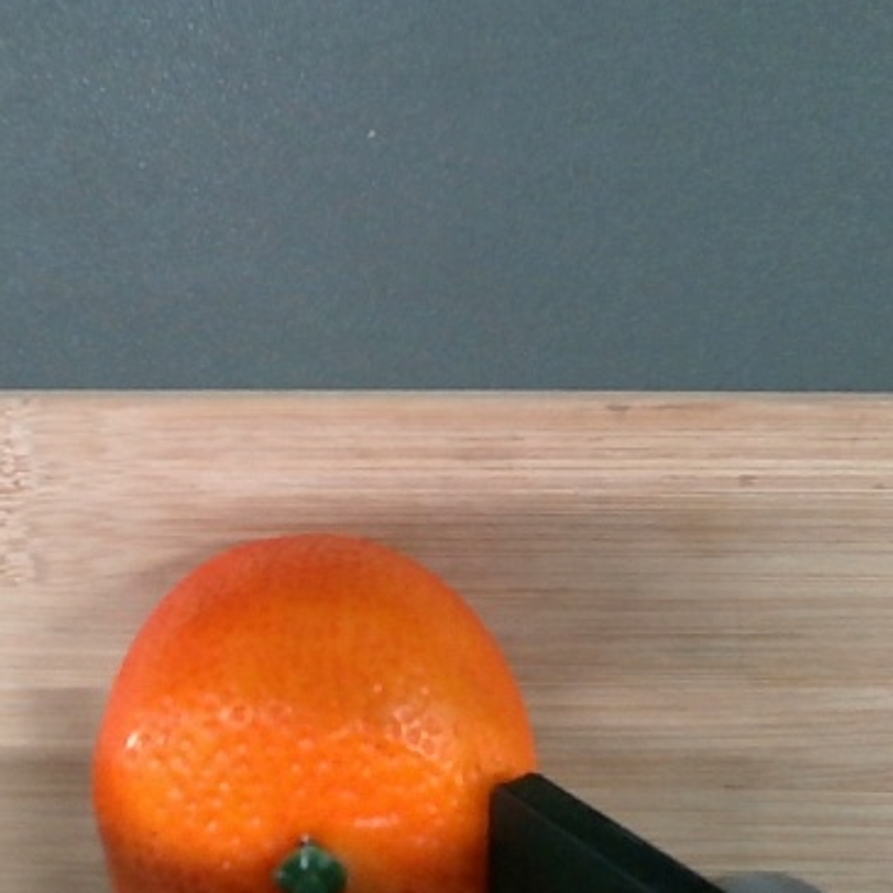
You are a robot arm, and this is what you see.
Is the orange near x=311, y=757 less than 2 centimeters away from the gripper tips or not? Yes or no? no
